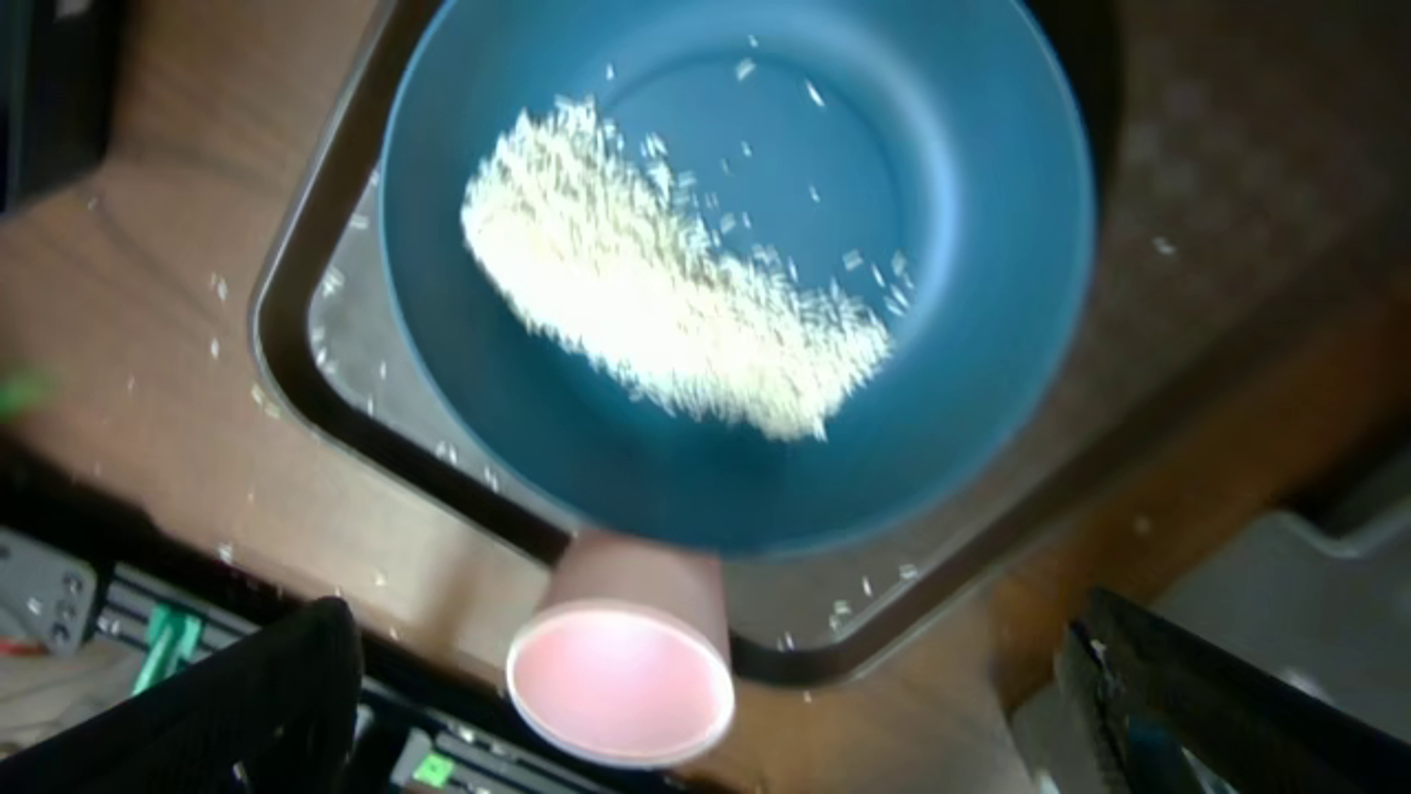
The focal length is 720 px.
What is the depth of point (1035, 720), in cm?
33.9
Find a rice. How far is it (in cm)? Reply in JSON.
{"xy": [737, 349], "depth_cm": 26.3}
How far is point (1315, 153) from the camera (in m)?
0.225
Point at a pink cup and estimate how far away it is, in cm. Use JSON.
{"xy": [620, 651], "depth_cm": 25.7}
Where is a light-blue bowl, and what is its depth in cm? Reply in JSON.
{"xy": [938, 153], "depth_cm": 22.3}
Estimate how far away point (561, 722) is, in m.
0.253
